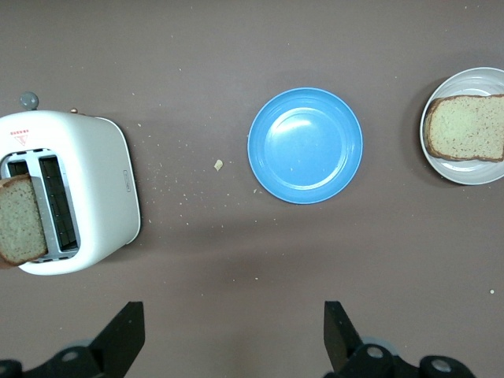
With sorted(objs, key=lambda o: -o.x), would the toaster appear before or after a detection at the image's centre column?
Answer:
after
Would the test x > width / 2 evaluate to true for the toaster?
Answer:
no
